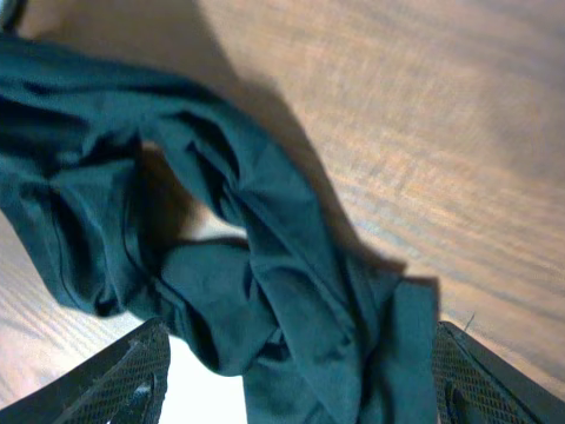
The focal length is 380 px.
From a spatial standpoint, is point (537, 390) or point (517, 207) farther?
point (517, 207)

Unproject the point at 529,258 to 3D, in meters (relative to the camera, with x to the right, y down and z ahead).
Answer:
(0.169, 0.032, 0.252)

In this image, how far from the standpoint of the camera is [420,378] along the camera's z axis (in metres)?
0.270

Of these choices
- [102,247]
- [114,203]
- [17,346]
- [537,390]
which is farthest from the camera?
[17,346]

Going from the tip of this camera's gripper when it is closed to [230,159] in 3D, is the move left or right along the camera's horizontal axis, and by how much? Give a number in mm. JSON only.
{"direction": "left", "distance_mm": 45}

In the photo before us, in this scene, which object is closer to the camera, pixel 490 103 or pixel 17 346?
pixel 490 103

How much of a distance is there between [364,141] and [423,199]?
6.2cm

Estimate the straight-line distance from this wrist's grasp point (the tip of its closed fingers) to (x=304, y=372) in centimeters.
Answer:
18.2

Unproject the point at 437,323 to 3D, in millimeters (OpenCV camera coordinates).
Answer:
(112, 81, 271)

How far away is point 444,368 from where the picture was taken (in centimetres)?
8.6

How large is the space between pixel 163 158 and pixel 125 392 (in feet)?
0.969

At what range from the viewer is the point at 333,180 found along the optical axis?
29.7 cm

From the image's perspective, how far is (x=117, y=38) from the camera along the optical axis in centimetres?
36.7

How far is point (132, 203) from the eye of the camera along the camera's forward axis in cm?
32.3

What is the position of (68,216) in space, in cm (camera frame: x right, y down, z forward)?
(-18.3, 0.4, 33.6)

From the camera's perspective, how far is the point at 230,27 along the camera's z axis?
0.328 m

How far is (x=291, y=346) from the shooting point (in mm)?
268

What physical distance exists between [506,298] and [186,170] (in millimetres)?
256

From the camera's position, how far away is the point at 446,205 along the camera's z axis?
0.270 meters

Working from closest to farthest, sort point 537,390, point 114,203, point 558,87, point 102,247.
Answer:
point 537,390 → point 558,87 → point 114,203 → point 102,247

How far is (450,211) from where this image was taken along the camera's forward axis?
0.269 m

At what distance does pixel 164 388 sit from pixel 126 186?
251 millimetres

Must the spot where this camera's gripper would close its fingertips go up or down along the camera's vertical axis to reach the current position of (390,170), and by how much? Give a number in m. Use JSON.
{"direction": "up", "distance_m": 0.066}

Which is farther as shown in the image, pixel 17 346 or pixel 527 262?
pixel 17 346

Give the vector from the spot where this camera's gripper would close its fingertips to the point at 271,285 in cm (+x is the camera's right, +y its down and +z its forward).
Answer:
(-1.2, 2.0, 18.8)

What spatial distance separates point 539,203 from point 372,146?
121 mm

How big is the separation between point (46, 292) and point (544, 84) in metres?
0.470
